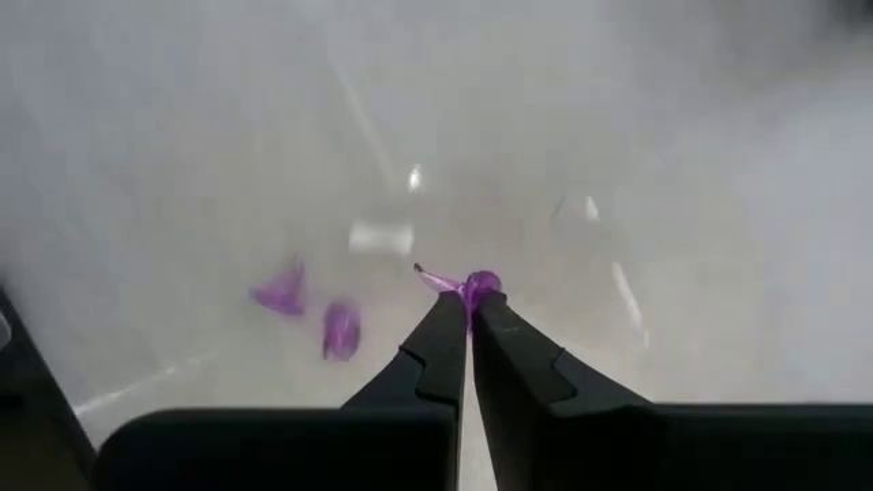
What's the small purple Halloween decoration located at 341,314's width?
roughly 0.5 inches
Find the distance between the small purple Halloween decoration located at 341,314 and the camera.
Roughly 6.9 inches from the viewpoint.
How long is the small purple Halloween decoration located at 341,314 please?
Approximately 1.0 inches.
